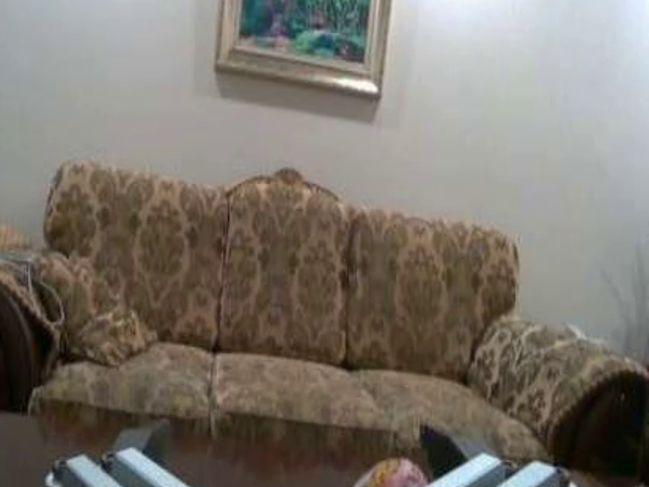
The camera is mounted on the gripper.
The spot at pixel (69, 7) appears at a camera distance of 222 centimetres.
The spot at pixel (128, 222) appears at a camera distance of 201 centimetres.
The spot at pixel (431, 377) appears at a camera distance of 214 centimetres.
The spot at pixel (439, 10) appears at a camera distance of 256 centimetres.
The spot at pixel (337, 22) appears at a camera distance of 247 centimetres.
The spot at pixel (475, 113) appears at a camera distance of 263 centimetres.
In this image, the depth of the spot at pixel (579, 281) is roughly 277 centimetres.
